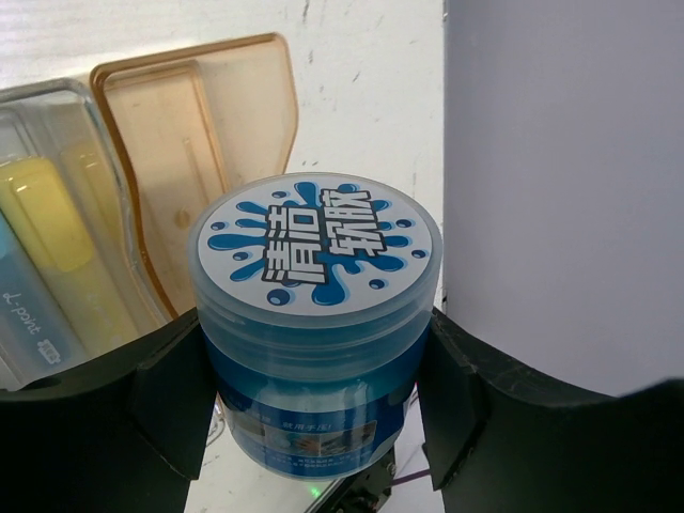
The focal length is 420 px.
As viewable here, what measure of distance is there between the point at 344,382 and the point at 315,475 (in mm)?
40

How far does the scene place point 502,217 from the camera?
1.551 ft

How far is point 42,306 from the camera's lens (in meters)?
0.17

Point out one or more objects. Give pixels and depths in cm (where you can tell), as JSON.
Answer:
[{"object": "plain pale wall panel", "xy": [566, 192], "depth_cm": 41.5}, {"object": "squat round translucent blue tub", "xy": [314, 241], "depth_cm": 10.6}, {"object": "light blue stick", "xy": [27, 310], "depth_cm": 17.2}, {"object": "tan-orange open-top plastic bin", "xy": [251, 118], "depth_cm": 24.2}, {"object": "clear plastic bin", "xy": [22, 100]}, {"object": "pale yellow stick", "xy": [49, 224], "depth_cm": 16.5}]

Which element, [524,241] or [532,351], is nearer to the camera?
[524,241]

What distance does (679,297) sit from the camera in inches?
15.47

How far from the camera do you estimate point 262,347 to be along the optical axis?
91 mm

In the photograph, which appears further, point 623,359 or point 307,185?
point 623,359

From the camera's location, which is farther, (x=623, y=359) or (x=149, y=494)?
(x=623, y=359)

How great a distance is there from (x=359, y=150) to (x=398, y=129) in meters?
0.05

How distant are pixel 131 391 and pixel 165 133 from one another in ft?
0.54

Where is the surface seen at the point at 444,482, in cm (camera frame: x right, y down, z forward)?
(2.6, 5.3, 10.0)

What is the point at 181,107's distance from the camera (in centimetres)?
21.1

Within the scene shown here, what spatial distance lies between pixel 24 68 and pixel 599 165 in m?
0.43

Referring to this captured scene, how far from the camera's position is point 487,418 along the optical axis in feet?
0.24

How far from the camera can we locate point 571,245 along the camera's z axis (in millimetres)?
437

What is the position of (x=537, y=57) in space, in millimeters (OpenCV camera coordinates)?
(184, -185, 377)

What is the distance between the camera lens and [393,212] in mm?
119
